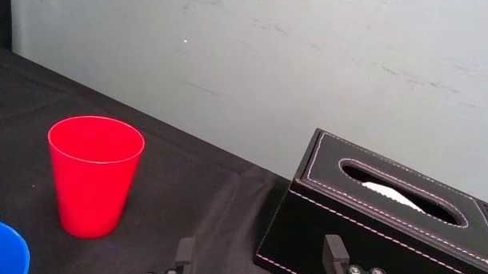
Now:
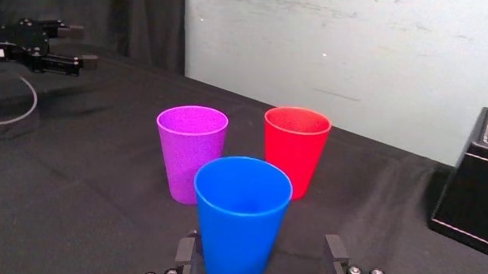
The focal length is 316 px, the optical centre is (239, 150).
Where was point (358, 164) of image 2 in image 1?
[194, 181]
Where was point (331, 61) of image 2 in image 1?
[192, 50]
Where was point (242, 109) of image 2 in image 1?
[65, 98]
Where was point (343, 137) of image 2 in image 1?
[184, 143]
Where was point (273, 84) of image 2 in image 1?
[128, 65]
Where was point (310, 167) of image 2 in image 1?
[115, 200]
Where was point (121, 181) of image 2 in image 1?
out of view
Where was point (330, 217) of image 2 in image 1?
[140, 261]
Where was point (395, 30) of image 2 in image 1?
[256, 28]
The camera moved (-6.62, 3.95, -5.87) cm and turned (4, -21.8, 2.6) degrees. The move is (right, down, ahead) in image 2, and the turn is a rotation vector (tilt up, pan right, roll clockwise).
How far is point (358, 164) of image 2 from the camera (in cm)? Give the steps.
In image 1: (194, 181)
Lens distortion: small
Without the rotation = (194, 181) rotated by (-4, 21.8, -2.6) degrees = (318, 204)
Parallax in x = 318 − 358 = -40 px
Pixels from centre = 318 − 239 = 79 px
Depth = (focal length × move right − pixels from centre × move ahead) ÷ parallax = (316 × (-6.62) − 79 × (-5.87)) ÷ (-40) = (-2091.92 − (-463.73)) ÷ (-40) = -1628.19 ÷ (-40) = 40.7 cm
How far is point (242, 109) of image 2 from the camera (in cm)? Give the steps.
In image 1: (65, 98)
Lens distortion: small
Without the rotation = (65, 98) rotated by (-4, 21.8, -2.6) degrees = (199, 130)
Parallax in x = 199 − 242 = -43 px
Pixels from centre = 199 − 239 = -40 px
Depth = (focal length × move right − pixels from centre × move ahead) ÷ parallax = (316 × (-6.62) − (-40) × (-5.87)) ÷ (-43) = (-2091.92 − 234.8) ÷ (-43) = -2326.72 ÷ (-43) = 54.1 cm
